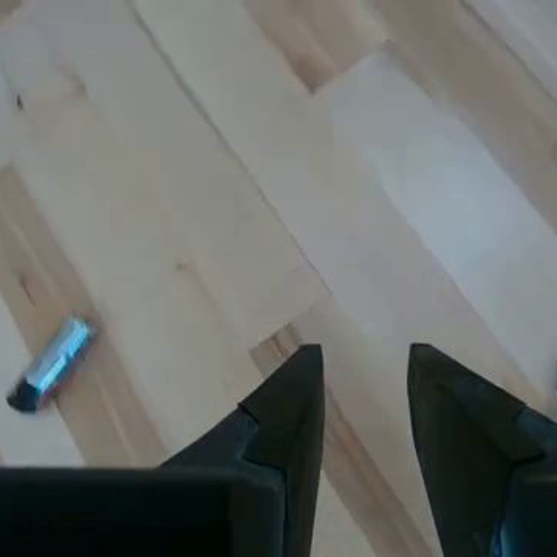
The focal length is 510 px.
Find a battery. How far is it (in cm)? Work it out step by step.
Pixel: (51, 365)
Endpoints: (17, 411), (87, 322)
Span in pixels = √((87 − 17)² + (411 − 322)²) = 113 px
True span ≈ 5.2 cm
Distance = focal length × true span ÷ span in pixels = 510 × 5.2 ÷ 113 = 23.5 cm
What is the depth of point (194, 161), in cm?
23.5
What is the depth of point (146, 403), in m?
0.222
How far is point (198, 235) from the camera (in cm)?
22.9
